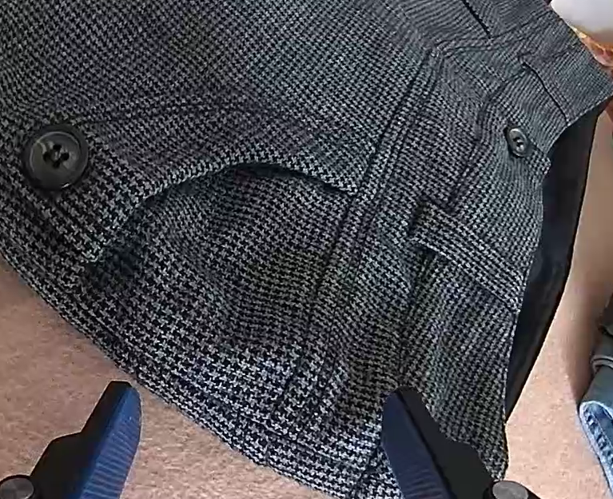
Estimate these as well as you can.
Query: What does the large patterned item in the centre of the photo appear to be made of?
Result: It appears to be made of woven fabric.
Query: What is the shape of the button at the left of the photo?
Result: The button is round.
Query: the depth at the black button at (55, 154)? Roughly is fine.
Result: The black button at (55, 154) sits about 5 in away.
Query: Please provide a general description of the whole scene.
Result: A dark grey and black garment with a houndstooth-like pattern lies on a pinkish-beige surface. Two blue and black gripper fingers extend into view from the bottom edge, and part of a blue item is visible at the right edge.
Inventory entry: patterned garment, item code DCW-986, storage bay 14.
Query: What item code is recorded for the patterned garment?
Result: The recorded item code is DCW-986.
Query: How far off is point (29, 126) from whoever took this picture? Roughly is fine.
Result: It's 5 in away.
